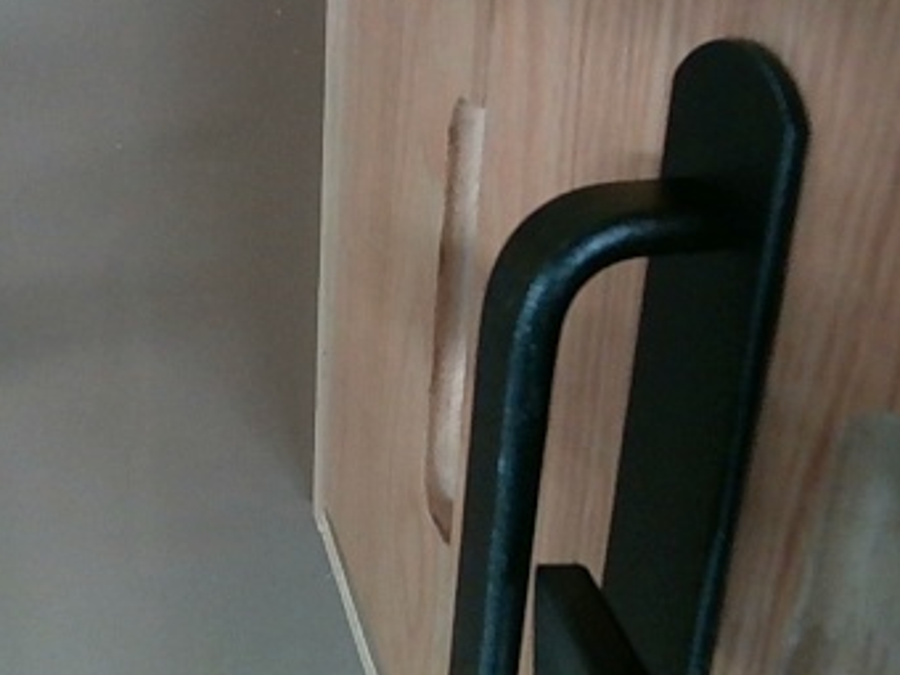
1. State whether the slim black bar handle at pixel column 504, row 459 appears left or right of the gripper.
Easy: right.
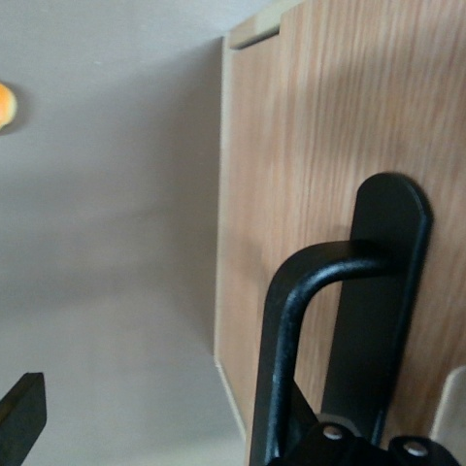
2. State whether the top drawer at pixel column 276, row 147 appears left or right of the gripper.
Easy: right.
